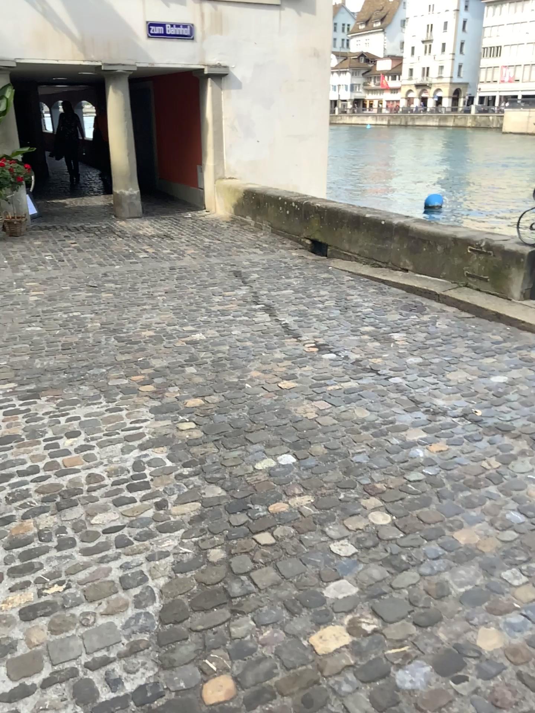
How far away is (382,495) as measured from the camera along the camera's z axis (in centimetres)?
252

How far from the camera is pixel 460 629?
185 cm

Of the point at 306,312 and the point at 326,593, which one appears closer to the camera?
the point at 326,593

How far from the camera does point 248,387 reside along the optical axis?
3525 mm

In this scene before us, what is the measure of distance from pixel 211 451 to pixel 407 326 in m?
2.39

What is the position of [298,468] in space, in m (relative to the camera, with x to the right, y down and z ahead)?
(0.15, 0.55, 2.72)

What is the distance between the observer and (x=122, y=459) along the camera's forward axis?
274 cm

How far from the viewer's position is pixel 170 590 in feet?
6.53

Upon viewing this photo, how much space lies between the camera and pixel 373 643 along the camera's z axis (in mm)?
1788

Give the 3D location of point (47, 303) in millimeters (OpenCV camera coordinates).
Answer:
(-1823, -375, 4941)

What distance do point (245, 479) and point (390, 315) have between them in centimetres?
273

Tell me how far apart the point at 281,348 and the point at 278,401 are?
2.76ft

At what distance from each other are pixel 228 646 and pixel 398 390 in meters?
2.08

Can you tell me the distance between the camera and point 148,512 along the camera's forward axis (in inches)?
93.9

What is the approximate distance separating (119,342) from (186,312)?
2.73 feet

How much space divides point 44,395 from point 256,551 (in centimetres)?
173

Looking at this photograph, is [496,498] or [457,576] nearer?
[457,576]

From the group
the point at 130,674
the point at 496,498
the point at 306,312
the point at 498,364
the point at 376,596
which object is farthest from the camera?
the point at 306,312

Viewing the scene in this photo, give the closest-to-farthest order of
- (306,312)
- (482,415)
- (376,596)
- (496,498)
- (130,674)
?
(130,674)
(376,596)
(496,498)
(482,415)
(306,312)

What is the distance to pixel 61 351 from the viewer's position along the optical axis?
3955 millimetres

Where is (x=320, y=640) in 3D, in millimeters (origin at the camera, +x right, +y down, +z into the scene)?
(164, 886, 1801)

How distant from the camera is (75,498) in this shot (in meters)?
2.44

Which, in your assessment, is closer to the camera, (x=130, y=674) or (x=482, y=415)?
(x=130, y=674)
